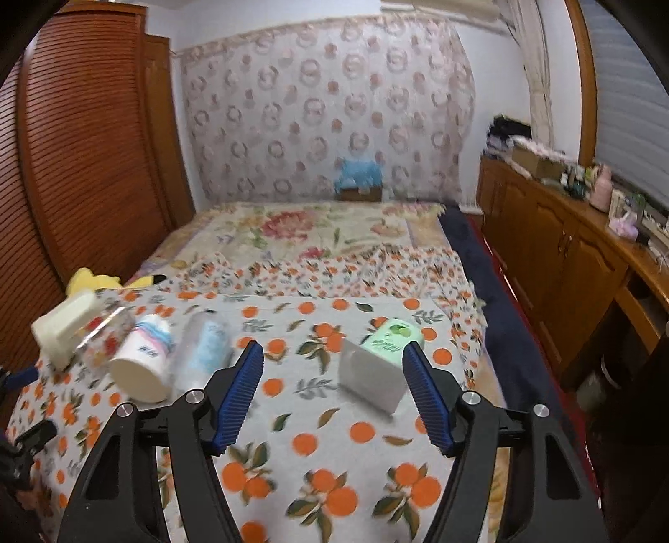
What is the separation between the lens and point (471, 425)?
6.1 cm

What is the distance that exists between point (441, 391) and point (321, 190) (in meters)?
2.098

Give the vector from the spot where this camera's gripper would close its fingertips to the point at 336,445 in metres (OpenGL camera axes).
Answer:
(0.002, -0.099, -0.054)

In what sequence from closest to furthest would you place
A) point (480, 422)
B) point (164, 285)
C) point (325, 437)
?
point (480, 422) → point (325, 437) → point (164, 285)

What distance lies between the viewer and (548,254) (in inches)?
38.11

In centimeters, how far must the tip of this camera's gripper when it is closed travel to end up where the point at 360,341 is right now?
15.1

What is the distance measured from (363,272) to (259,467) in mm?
682

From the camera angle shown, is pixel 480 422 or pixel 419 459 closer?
pixel 480 422

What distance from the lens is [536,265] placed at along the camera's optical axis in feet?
3.565

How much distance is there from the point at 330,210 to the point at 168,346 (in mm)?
1146

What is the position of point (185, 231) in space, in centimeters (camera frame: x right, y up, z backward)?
(-73.6, 25.4, -112.4)

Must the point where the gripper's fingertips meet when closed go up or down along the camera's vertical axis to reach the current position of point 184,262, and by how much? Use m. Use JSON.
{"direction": "up", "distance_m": 0.112}

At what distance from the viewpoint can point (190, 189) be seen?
2.031 m

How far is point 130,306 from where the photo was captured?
1.121 ft

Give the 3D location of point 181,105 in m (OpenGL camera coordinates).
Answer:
(-1.314, 1.539, -1.551)

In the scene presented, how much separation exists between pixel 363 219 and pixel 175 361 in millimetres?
1098

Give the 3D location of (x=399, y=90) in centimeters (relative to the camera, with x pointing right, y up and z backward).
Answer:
(48.3, 140.3, -145.3)

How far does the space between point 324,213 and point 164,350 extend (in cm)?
111.9

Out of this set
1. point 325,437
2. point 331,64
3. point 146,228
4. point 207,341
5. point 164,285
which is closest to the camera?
point 325,437

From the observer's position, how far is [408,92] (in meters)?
1.451

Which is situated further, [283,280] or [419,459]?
[283,280]

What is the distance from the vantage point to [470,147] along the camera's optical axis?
5.360 ft

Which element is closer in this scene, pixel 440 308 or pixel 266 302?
pixel 440 308

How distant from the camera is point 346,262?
0.896 m

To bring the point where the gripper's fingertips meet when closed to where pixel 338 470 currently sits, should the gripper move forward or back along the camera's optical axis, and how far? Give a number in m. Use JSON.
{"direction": "forward", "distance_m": 0.035}

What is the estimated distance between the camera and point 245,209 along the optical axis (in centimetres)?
135.1

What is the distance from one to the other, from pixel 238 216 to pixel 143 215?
52.7 cm
